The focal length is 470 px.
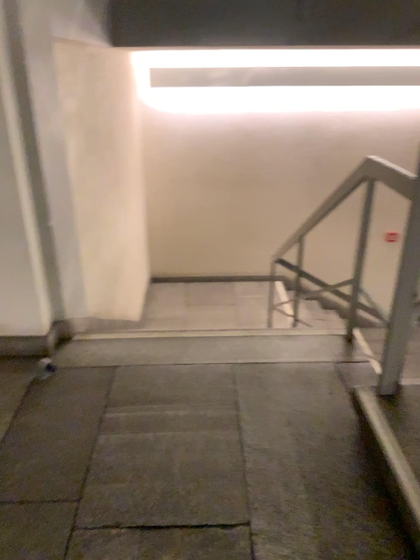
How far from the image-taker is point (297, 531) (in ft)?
4.74

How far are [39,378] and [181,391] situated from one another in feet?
2.18

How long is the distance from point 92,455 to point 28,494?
0.24 meters

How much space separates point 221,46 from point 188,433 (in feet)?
11.2

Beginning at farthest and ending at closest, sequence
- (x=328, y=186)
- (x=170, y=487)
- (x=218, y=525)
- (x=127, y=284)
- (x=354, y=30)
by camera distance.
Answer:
(x=354, y=30) > (x=127, y=284) > (x=328, y=186) > (x=170, y=487) > (x=218, y=525)

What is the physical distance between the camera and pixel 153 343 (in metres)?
2.43

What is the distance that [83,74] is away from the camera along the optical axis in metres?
2.43

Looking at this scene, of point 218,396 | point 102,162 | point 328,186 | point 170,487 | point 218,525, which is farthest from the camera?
point 102,162

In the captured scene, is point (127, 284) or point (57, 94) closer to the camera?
point (57, 94)

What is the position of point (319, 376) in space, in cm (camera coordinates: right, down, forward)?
(51, 47, 217)

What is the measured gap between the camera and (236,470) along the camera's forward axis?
5.46 ft

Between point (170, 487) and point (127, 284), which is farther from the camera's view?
point (127, 284)

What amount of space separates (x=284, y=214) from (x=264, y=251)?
33 cm

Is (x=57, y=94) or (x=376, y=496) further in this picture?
(x=57, y=94)

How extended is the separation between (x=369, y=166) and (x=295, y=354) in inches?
38.4

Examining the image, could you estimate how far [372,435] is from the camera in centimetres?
173

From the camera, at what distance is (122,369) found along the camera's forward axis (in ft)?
7.34

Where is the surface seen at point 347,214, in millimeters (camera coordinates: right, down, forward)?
(844, -362, 2850)

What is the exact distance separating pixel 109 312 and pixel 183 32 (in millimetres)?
2359

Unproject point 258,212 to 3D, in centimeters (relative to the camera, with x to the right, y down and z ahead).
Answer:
(37, -46, 353)

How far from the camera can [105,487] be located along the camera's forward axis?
1.60 meters

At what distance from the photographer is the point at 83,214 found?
2.45m

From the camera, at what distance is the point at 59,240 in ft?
7.34
